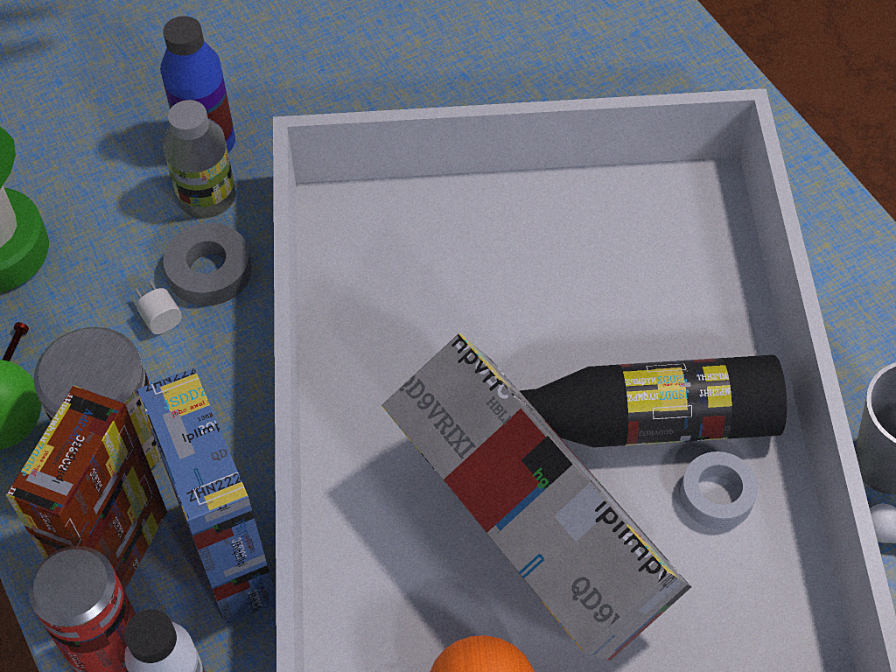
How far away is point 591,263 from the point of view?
1.180 m

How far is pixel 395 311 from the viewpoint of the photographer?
3.795 ft

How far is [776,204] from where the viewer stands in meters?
1.130

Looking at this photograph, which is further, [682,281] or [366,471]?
[682,281]

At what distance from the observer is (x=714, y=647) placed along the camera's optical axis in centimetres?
100.7

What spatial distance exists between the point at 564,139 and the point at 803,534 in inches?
14.82

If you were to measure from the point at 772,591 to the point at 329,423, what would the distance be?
1.138 ft

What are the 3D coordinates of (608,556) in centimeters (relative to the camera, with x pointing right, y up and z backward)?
(10.1, -13.9, -91.9)

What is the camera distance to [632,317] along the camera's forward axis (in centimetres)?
115.2

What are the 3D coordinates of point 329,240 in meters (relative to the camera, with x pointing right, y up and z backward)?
(-0.097, 0.079, -1.194)

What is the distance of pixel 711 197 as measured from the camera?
121.5 centimetres

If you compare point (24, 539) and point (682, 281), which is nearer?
point (24, 539)

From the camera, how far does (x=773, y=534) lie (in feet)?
3.450

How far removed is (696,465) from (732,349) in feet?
0.391

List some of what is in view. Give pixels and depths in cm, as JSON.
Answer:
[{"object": "plug", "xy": [158, 310], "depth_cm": 113.0}, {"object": "bottle", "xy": [666, 402], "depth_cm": 104.6}]

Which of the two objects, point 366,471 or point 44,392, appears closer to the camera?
point 44,392

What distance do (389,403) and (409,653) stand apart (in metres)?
0.173

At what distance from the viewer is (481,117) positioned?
1.172 metres
